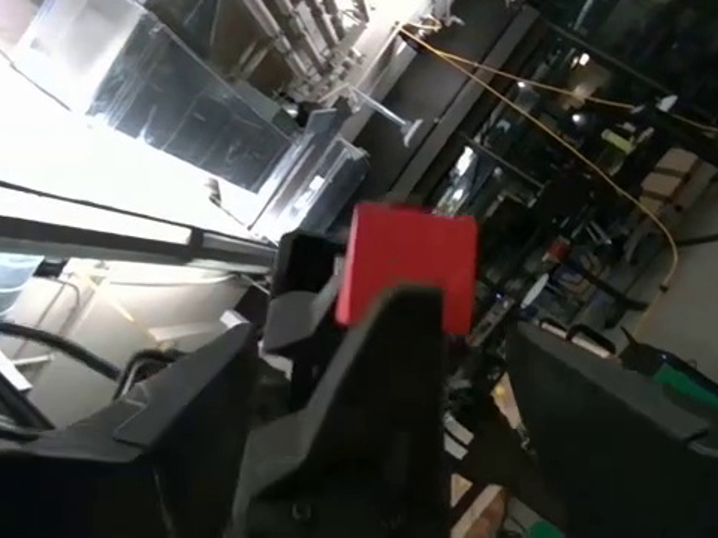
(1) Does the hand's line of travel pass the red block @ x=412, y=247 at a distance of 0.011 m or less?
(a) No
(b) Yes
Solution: a
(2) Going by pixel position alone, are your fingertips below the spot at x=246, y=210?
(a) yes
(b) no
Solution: a
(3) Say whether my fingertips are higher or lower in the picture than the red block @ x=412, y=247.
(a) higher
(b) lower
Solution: b
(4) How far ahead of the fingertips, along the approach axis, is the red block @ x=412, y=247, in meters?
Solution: 0.009 m
